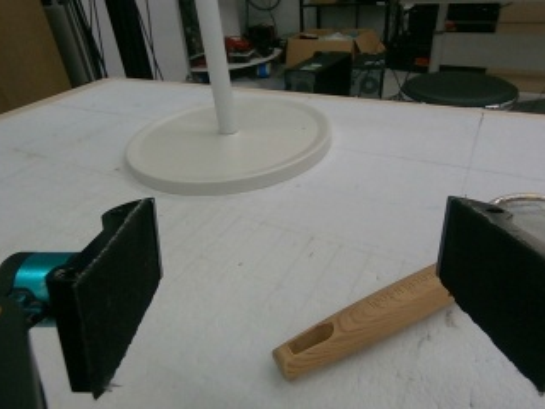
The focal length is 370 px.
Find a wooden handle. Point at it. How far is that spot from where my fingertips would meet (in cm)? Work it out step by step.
Where the fingertips would meet: at (289, 225), depth ≈ 11.2 cm
Wooden handle: at (414, 297), depth ≈ 17.2 cm
Forward = object depth - fingertip depth = 17.2 - 11.2 = 6.0 cm
Right of the fingertips ≈ 6.3 cm
Down from the fingertips ≈ 3.7 cm
Straight-line distance = √(forward² + right² + down²) = √(6.0² + 6.3² + 3.7²) = 9.5 cm
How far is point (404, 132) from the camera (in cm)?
37.0
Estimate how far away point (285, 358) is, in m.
0.159
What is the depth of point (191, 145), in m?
0.361
